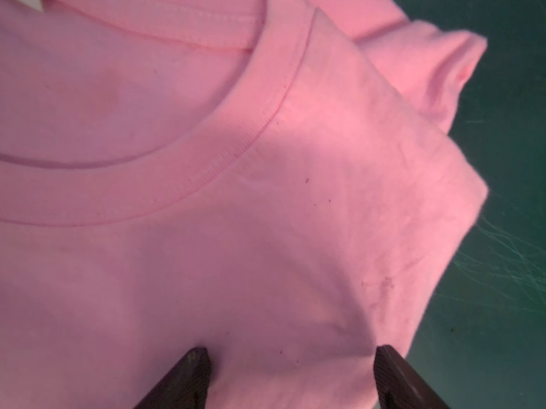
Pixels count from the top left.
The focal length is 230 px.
The gripper's vertical error to the light pink t-shirt at (222,187), expressed in its own frame, is 5.3 cm up.
Measured from the camera, the light pink t-shirt at (222,187) is 9.3 cm away.
With the gripper as reference, the light pink t-shirt at (222,187) sits to the left.
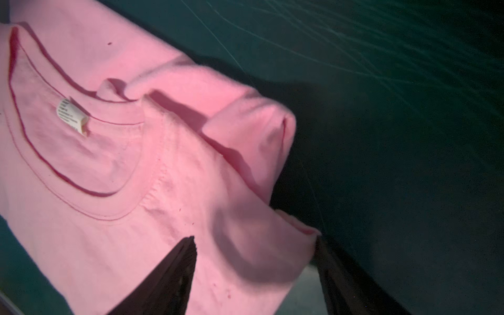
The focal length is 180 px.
The gripper's vertical error to the light pink t-shirt at (170,169), expressed in its own frame, is 2.4 cm up.
Measured from the camera, the light pink t-shirt at (170,169) is 12.1 cm away.
With the gripper as reference, the light pink t-shirt at (170,169) sits to the left.
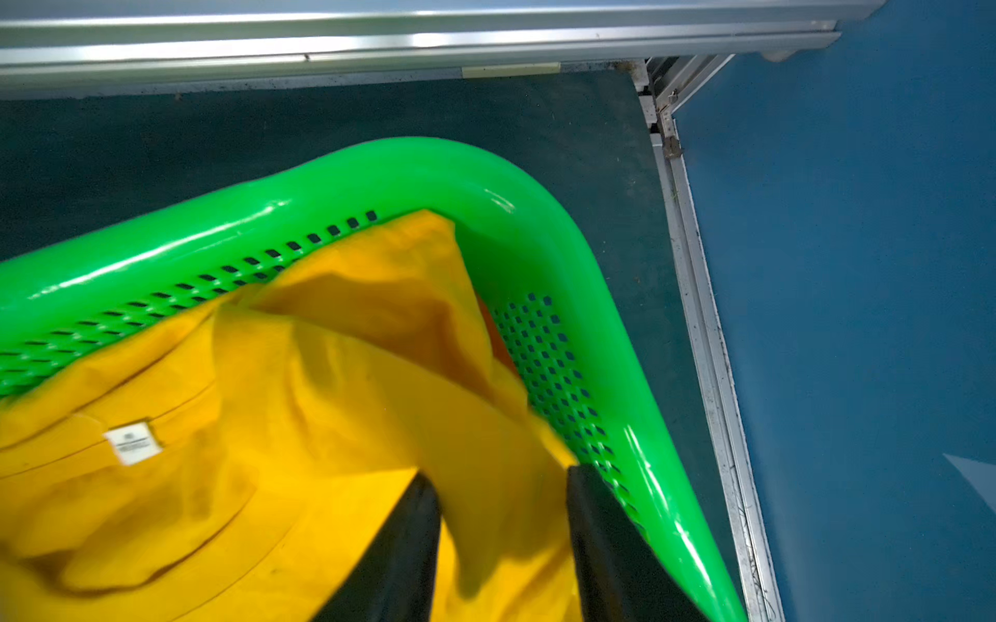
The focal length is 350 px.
The gripper's vertical error to the green basket at (98,286), expressed in its own frame, is 3.9 cm up.
Measured from the camera, the label at (133,441) is 15.2 cm away.
With the gripper as reference, the green basket at (98,286) sits to the left.
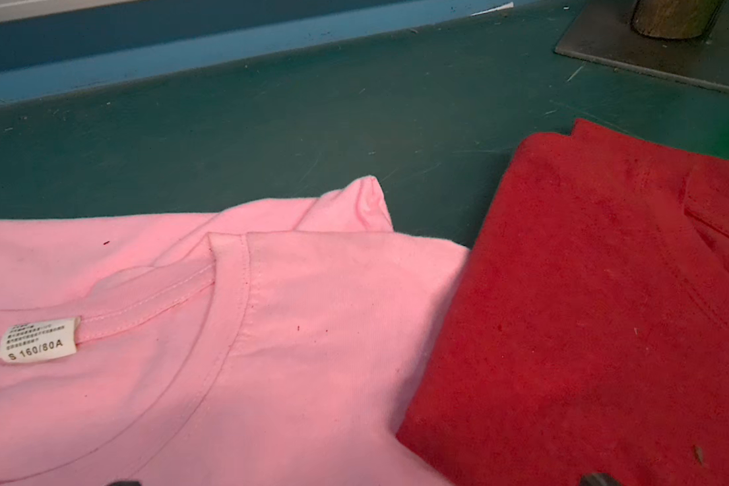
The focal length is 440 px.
Measured from the camera, the label at (33,342) is 19.1 cm away.
With the gripper as reference, the light pink t-shirt at (231,389) sits to the left.
